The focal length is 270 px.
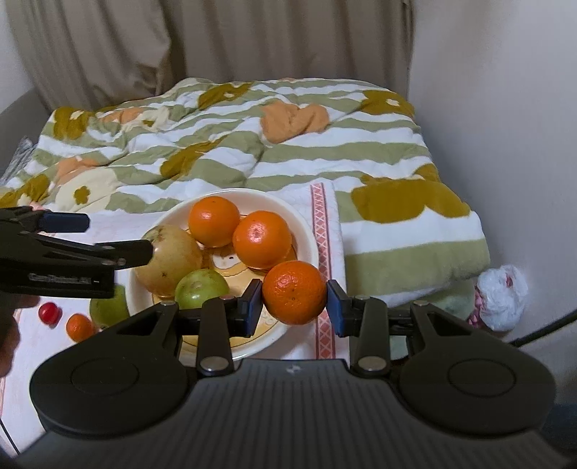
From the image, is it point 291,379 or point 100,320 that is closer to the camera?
point 291,379

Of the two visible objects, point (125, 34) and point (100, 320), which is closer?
point (100, 320)

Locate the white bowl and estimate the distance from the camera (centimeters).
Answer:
[309,241], 25.8 centimeters

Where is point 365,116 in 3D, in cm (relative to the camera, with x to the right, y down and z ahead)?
(23.9, -34.2, 80.7)

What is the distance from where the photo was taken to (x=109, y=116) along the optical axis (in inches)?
35.09

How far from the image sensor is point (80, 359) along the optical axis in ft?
0.15

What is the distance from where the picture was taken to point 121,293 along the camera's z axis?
0.23m

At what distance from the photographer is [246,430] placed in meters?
0.04

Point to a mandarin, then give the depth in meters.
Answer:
(294, 292), 0.127 meters

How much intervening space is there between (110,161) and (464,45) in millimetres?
1259

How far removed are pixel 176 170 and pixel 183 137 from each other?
188mm

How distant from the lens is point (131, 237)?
322 millimetres

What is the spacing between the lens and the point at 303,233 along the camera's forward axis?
26.7 cm

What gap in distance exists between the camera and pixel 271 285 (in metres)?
0.13

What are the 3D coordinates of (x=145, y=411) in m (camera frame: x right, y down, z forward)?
(-0.028, 0.037, 0.036)

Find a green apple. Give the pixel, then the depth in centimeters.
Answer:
[201, 288], 21.0 centimeters

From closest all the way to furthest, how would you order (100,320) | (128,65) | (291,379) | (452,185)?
(291,379), (100,320), (452,185), (128,65)

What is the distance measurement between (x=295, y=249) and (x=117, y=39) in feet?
4.63

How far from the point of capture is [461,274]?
1.269 feet

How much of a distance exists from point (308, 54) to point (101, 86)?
1.11 metres
